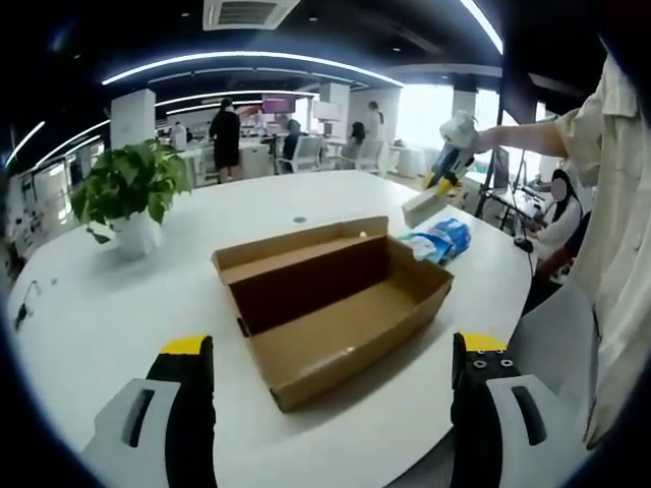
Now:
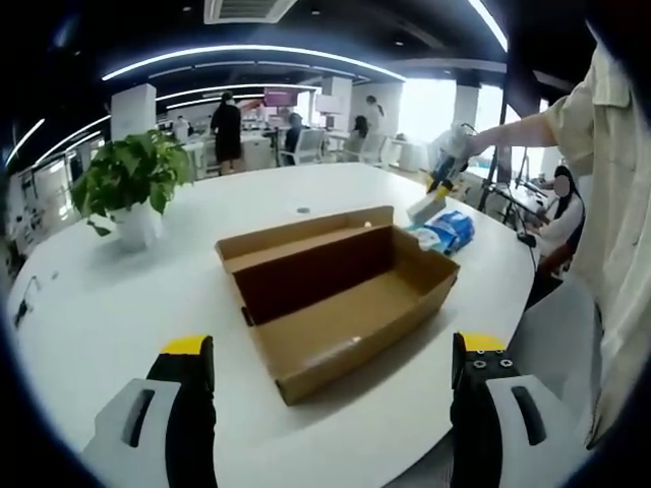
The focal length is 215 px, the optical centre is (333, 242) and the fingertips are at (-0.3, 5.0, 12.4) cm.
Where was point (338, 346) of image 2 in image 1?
[332, 356]
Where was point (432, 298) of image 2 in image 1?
[427, 307]
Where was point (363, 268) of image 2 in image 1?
[358, 278]
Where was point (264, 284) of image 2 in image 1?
[260, 295]
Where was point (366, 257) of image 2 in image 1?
[361, 267]
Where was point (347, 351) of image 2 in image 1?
[340, 361]
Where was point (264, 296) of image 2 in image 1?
[260, 307]
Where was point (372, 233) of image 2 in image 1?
[367, 243]
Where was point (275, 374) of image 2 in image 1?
[269, 383]
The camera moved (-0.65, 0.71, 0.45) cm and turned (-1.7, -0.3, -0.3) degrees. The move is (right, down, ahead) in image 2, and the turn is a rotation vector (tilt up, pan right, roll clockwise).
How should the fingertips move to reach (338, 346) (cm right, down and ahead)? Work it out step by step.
In image 1: (332, 356)
Lens distortion: small
Without the rotation = (332, 356) rotated by (1.7, 0.3, 0.3) degrees = (333, 348)
Shift in x = 333 - 338 = -5 px, too small to triangulate
Depth ~ 26.2 cm
Right of the camera ~ 0.7 cm
Down from the camera ~ 13.8 cm
From the fingertips = (right, down, depth) - fingertips = (0.7, 13.8, 26.2) - (-0.3, 5.0, 12.4) = (1.0, 8.8, 13.8) cm
Is that point where the fingertips would close? no
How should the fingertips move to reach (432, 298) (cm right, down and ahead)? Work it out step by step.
In image 1: (427, 307)
Lens distortion: small
Without the rotation = (427, 307) rotated by (1.7, 0.3, 0.3) degrees = (427, 301)
Shift in x = 427 - 432 = -5 px, too small to triangulate
Depth ~ 25.9 cm
Right of the camera ~ 13.2 cm
Down from the camera ~ 7.5 cm
From the fingertips = (right, down, depth) - fingertips = (13.2, 7.5, 25.9) - (-0.3, 5.0, 12.4) = (13.5, 2.5, 13.5) cm
Is that point where the fingertips would close? no
